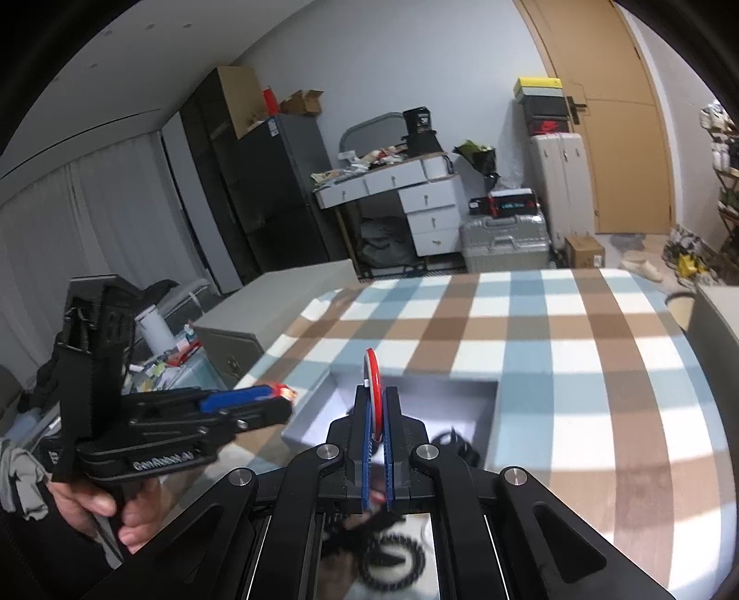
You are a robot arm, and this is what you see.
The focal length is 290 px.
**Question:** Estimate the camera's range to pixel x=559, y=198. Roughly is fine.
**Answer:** 118 cm

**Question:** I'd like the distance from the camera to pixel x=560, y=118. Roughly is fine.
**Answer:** 101 cm

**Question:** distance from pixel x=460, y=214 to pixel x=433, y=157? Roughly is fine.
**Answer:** 39 cm

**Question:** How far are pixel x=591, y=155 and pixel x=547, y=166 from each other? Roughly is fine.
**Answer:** 68 cm

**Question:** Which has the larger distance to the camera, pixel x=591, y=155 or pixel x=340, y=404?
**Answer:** Pixel x=591, y=155

